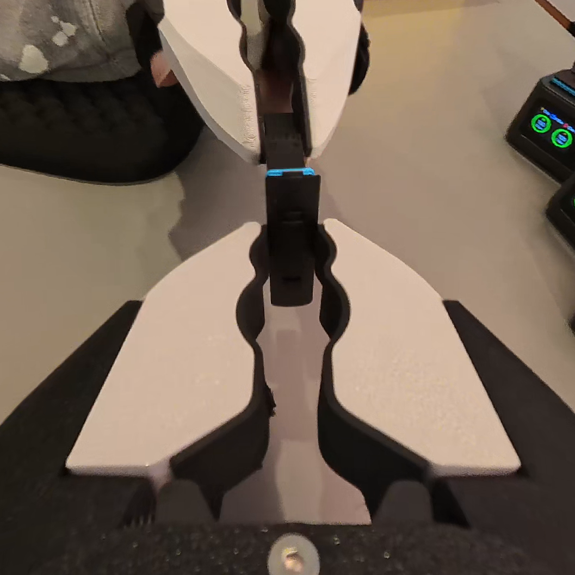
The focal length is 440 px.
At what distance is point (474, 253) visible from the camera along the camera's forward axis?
26.2cm

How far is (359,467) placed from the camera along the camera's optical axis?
74mm

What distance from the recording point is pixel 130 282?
22.1 centimetres

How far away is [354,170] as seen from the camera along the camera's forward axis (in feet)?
0.95

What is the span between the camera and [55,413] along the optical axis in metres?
0.07

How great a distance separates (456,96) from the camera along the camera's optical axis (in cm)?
35.6

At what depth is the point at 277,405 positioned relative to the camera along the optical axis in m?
0.20

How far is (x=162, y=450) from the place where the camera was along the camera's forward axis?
6.7 centimetres

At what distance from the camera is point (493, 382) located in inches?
3.02

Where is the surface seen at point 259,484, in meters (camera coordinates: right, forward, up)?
(-0.011, 0.180, -0.077)
